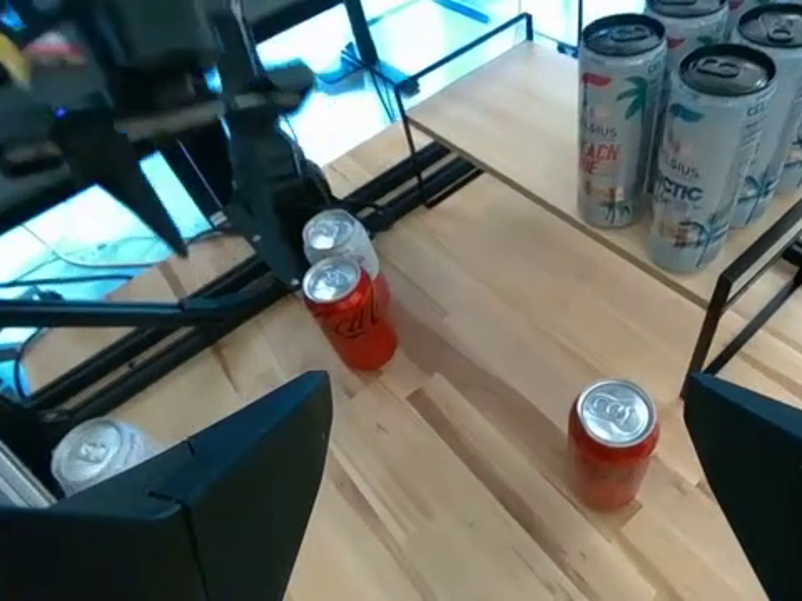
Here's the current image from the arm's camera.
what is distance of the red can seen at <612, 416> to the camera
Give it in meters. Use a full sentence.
The red can seen at <612, 416> appears at a camera distance of 0.379 meters.

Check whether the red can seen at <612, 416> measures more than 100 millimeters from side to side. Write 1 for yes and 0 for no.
0

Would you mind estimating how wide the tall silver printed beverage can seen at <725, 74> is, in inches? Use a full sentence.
The span of the tall silver printed beverage can seen at <725, 74> from edge to edge is 2.1 inches.

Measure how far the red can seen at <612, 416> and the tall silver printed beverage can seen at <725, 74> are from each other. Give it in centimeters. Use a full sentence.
The red can seen at <612, 416> and the tall silver printed beverage can seen at <725, 74> are 22.9 centimeters apart.

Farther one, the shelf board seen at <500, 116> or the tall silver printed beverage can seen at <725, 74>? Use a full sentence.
Depth comparison of the shelf board seen at <500, 116> and the tall silver printed beverage can seen at <725, 74>: the farther is the shelf board.

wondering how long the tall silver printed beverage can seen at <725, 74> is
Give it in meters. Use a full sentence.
In the real world, the longest dimension of the tall silver printed beverage can seen at <725, 74> is about 0.160 meters.

